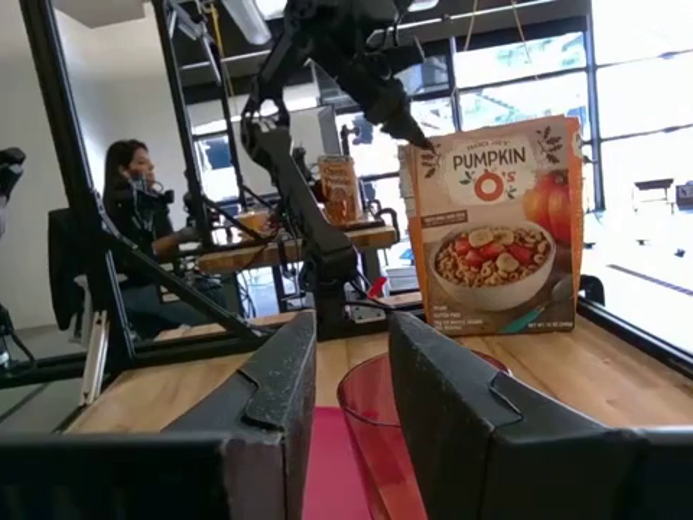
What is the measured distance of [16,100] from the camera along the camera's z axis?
3.570 metres

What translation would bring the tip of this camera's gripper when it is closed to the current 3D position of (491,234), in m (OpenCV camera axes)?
(0.195, -0.054, 0.551)

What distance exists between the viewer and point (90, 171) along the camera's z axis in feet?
2.371

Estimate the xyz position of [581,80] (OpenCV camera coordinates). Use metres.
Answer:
(2.052, -1.578, 4.225)

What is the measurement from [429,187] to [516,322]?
22.7 centimetres

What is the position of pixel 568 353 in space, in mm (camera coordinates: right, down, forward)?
(275, 116, 600)

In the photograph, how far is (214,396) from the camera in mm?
65

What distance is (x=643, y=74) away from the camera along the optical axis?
4.079m

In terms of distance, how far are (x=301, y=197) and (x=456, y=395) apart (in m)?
0.720

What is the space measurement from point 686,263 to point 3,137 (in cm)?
536.9

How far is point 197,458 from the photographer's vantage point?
0.034 metres

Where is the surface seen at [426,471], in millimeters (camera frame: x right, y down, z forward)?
(14, 38, 84)

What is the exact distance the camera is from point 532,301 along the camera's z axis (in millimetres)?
669

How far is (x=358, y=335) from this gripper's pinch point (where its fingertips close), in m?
0.666

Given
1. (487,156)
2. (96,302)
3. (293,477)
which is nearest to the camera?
(293,477)

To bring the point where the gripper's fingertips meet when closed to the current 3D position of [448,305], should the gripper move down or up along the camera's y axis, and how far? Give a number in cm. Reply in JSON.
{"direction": "down", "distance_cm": 4.7}

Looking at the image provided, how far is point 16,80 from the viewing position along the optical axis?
3.558 m

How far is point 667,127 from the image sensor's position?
4031 mm

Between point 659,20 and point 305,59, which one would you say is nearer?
point 305,59

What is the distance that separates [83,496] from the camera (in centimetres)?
3.4

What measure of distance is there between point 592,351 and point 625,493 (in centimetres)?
62.9

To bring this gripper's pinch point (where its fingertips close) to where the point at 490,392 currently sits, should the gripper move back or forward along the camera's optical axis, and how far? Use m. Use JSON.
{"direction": "back", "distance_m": 0.039}

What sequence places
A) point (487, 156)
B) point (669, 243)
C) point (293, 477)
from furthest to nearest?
point (669, 243)
point (487, 156)
point (293, 477)

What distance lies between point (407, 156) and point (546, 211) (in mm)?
200

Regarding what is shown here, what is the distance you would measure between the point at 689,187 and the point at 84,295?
4582 mm

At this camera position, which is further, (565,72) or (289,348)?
(565,72)

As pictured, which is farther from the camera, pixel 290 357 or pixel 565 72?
pixel 565 72
